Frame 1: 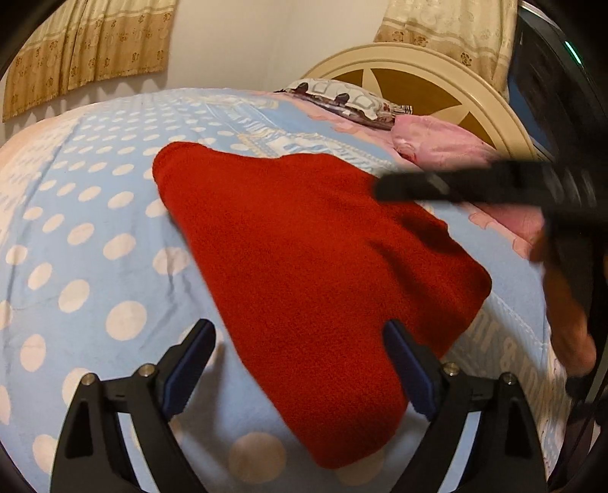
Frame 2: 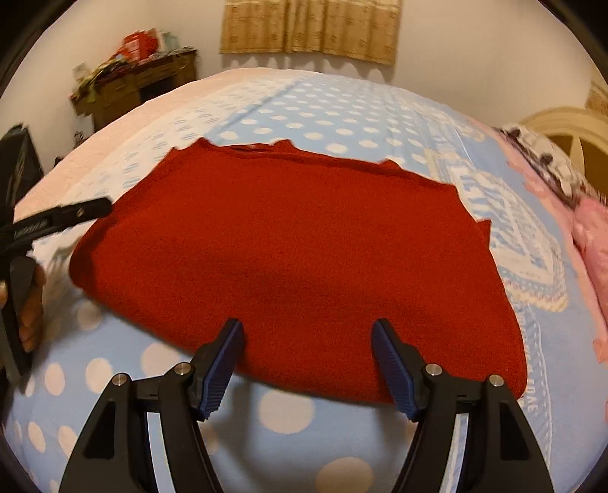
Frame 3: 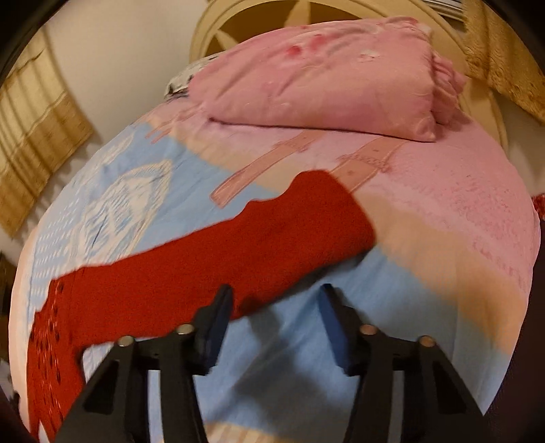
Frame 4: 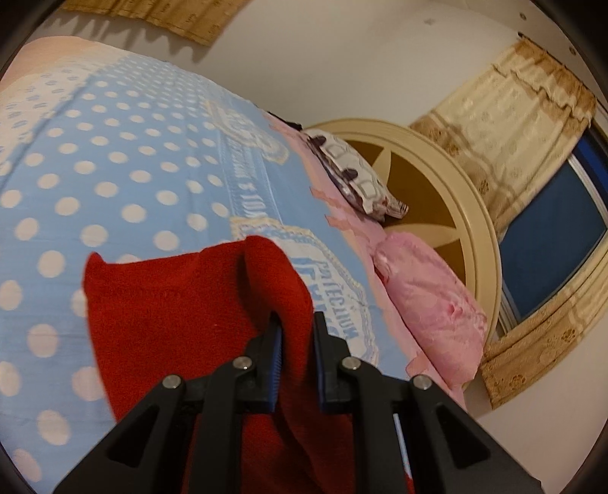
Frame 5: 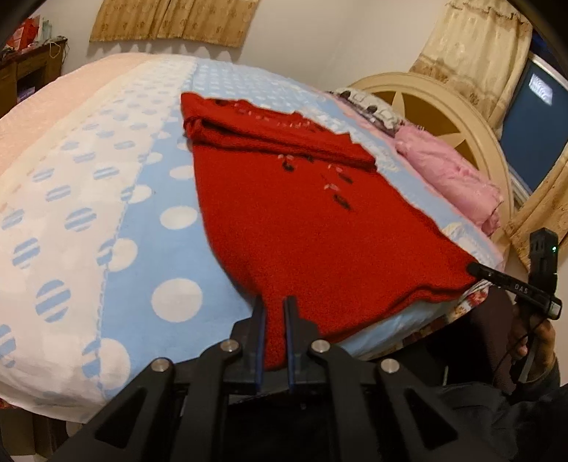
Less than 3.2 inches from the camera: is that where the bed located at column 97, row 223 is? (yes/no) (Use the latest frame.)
No

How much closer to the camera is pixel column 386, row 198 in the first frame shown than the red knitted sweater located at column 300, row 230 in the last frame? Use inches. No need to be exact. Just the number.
3

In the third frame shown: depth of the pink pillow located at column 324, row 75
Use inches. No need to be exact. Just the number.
8

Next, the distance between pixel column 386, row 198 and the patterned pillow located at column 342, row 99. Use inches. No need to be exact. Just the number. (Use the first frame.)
38

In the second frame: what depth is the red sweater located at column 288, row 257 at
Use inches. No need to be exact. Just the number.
6

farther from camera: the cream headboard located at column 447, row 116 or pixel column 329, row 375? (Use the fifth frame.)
cream headboard located at column 447, row 116

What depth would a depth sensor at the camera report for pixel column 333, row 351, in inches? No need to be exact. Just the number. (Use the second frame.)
5

